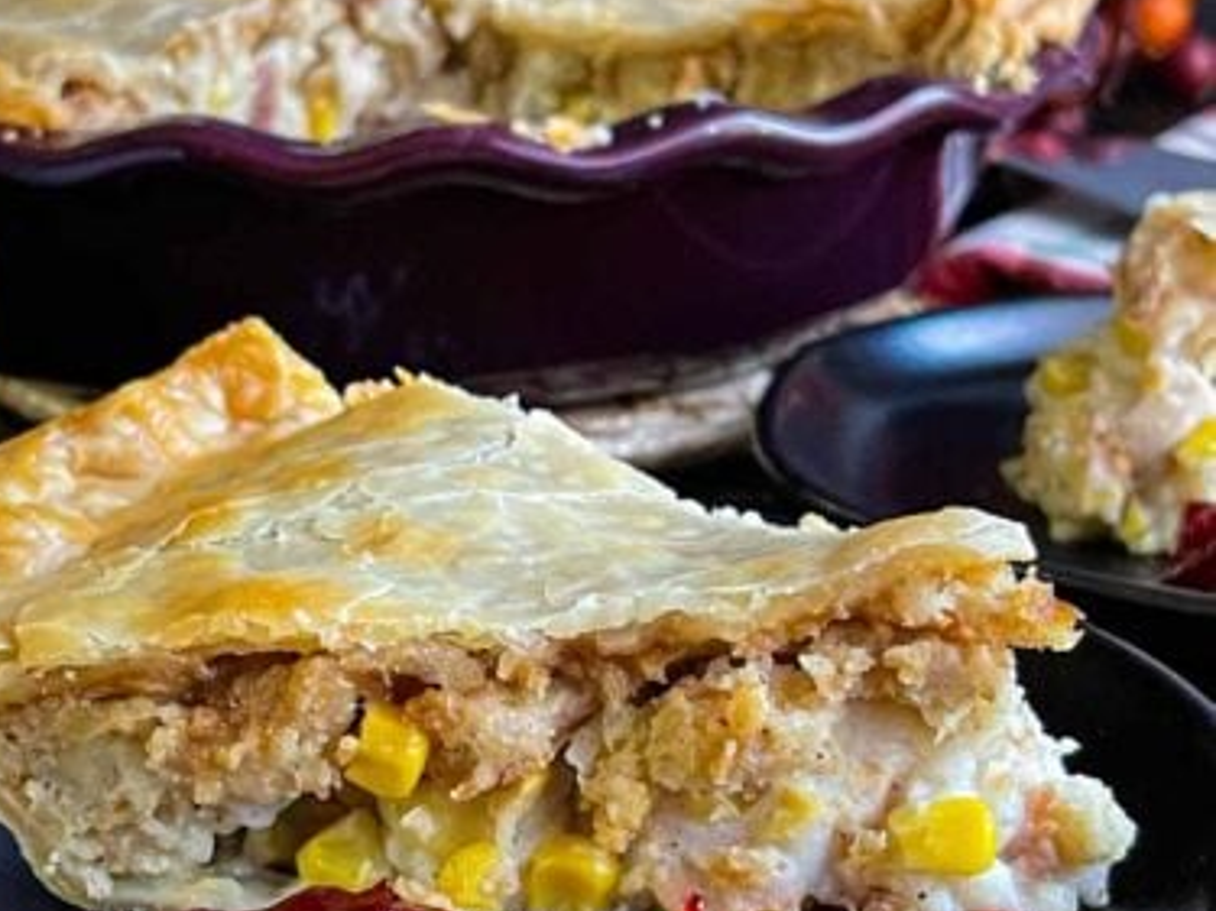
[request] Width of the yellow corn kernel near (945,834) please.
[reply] 9mm
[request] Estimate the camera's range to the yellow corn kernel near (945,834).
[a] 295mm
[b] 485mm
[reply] [b]
